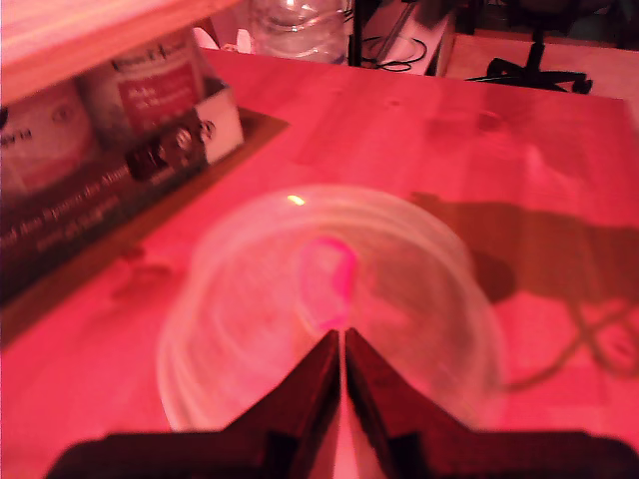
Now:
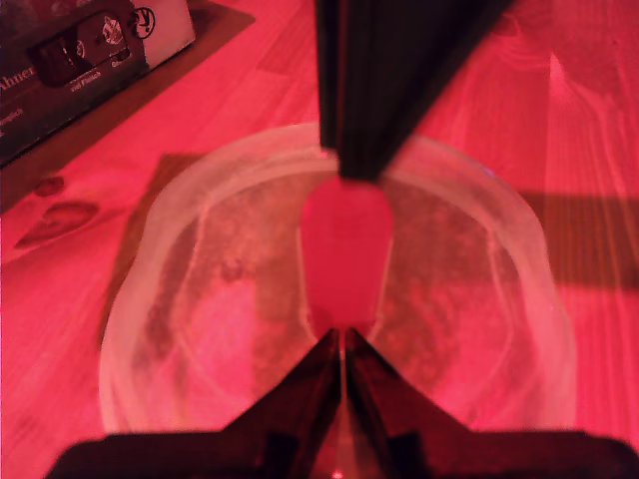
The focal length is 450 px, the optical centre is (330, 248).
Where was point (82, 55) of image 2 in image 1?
[162, 157]
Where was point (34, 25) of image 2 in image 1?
[130, 137]
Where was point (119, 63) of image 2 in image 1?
[187, 161]
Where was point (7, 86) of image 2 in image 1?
[110, 181]
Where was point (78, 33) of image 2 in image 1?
[160, 141]
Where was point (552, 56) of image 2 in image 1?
[532, 147]
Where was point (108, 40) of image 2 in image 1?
[180, 145]
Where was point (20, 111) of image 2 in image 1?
[116, 198]
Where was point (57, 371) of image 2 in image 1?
[139, 390]
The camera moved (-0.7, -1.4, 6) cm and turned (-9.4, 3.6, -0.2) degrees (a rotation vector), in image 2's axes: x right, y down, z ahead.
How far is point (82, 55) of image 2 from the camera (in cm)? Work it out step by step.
Match in image 1: (162, 157)
Lens distortion: small
Without the rotation = (162, 157) rotated by (9.4, -3.6, 0.2) degrees = (120, 72)
Disparity in x = 120 - 82 = 38 px
Pixels from centre = 120 - 330 = -210 px
Depth = (focal length × move right - pixels from centre × move ahead) / disparity = (450 × (-0.7) - (-210) × 6) / 38 = (-315 - (-1260)) / 38 = 945 / 38 = 24.9 cm
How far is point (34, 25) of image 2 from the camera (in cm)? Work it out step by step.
Match in image 1: (130, 137)
Lens distortion: small
Without the rotation = (130, 137) rotated by (9.4, -3.6, 0.2) degrees = (83, 49)
Disparity in x = 83 - 34 = 49 px
Pixels from centre = 83 - 330 = -247 px
Depth = (focal length × move right - pixels from centre × move ahead) / disparity = (450 × (-0.7) - (-247) × 6) / 49 = (-315 - (-1482)) / 49 = 1167 / 49 = 23.8 cm
